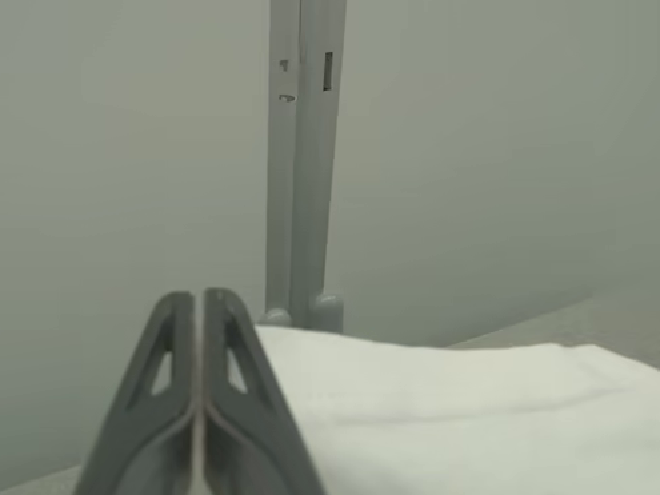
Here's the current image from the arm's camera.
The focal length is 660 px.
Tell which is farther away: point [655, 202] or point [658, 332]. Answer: Point [655, 202]
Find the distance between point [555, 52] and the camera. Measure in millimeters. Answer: Approx. 731 millimetres
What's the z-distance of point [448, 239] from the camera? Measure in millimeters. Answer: Approx. 769 millimetres
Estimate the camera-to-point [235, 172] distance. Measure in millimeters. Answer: Approx. 591 millimetres
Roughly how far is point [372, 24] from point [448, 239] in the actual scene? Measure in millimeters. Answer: Approx. 261 millimetres
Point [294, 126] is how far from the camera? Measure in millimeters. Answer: Approx. 608 millimetres
